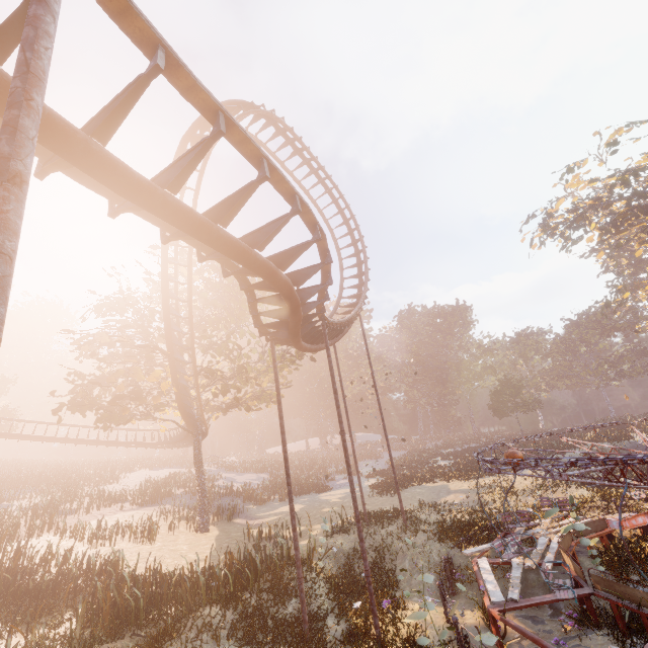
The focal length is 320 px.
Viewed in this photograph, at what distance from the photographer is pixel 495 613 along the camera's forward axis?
797 cm

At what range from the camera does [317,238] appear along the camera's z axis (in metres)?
6.49

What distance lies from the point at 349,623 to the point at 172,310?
15.2 m

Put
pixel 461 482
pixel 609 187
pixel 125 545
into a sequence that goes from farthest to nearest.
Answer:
1. pixel 609 187
2. pixel 461 482
3. pixel 125 545

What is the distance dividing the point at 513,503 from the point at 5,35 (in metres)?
24.3

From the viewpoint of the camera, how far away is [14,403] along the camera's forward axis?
209ft

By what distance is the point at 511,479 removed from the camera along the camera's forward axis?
73.8 ft

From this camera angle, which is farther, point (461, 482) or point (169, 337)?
point (461, 482)

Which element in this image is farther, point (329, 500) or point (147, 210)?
point (329, 500)

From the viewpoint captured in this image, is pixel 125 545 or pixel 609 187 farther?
pixel 609 187

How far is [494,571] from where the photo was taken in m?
11.5

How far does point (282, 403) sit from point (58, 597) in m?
50.7

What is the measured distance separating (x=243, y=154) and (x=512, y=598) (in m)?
11.8

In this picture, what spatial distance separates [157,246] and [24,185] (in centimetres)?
2067

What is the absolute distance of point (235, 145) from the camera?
455 centimetres

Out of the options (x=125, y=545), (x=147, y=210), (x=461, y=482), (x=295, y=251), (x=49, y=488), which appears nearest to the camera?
(x=147, y=210)

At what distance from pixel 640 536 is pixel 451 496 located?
1185cm

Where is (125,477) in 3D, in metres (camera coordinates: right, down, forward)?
(-23.78, 18.33, 38.72)

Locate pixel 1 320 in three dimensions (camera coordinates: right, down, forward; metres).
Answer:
(-1.55, -0.02, 1.56)

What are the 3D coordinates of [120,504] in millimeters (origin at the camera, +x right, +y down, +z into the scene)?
(-16418, 14616, 26203)

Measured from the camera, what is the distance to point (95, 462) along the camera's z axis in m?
52.1

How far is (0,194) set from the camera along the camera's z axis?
67.1 inches

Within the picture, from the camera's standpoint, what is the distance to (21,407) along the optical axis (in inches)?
2484
